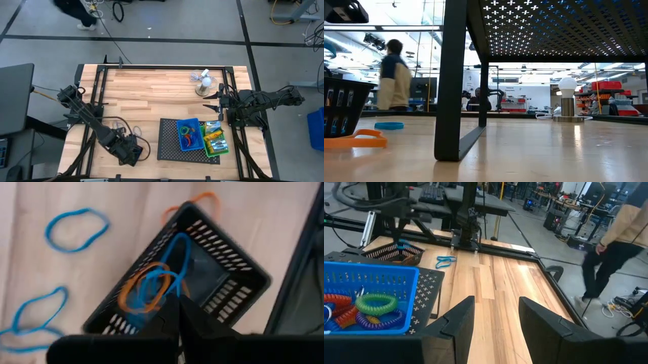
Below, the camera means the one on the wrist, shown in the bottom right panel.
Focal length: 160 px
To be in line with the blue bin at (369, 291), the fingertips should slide 17 cm left.
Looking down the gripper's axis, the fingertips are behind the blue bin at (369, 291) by 11 cm.
